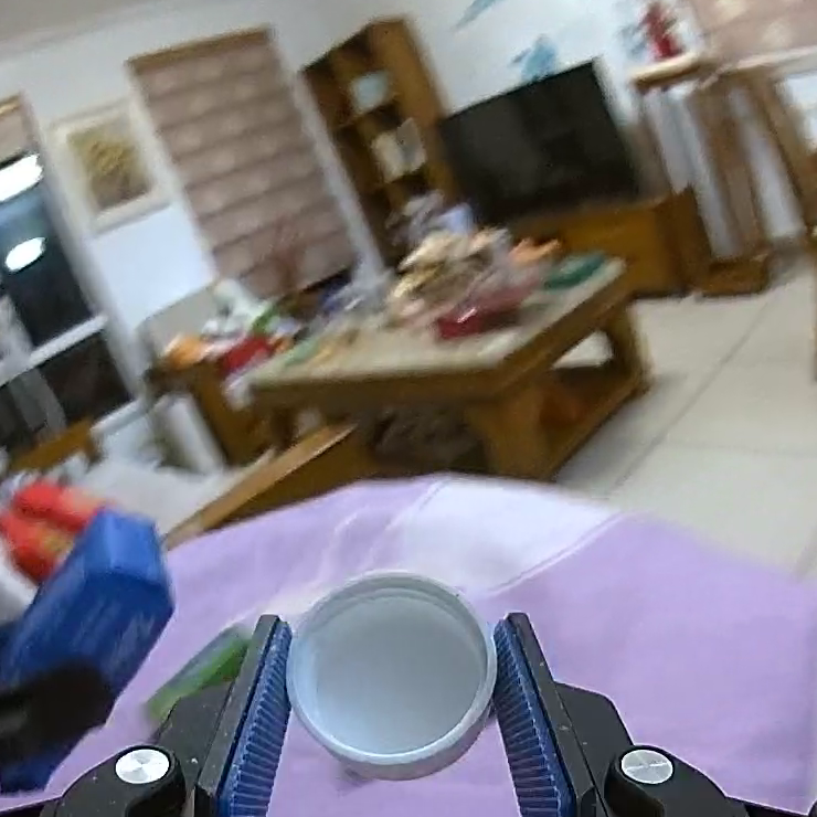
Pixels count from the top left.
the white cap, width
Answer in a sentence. The physical width of the white cap comes out to 3.7 centimetres.
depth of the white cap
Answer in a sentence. The scene depth at the white cap is 12.0 centimetres.
